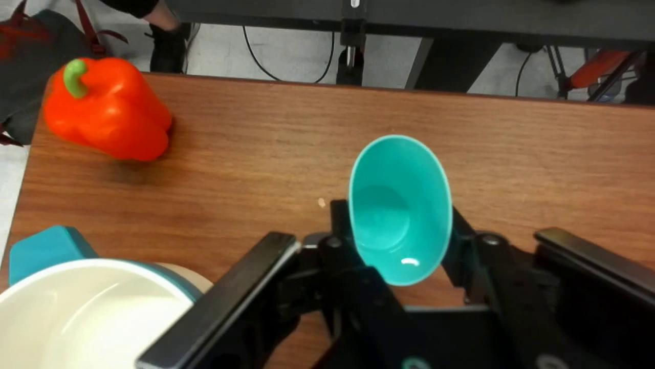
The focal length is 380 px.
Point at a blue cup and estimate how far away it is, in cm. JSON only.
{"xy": [399, 193], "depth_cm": 18.3}
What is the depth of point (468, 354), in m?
0.083
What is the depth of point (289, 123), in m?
0.233
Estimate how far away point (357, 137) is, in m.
0.229
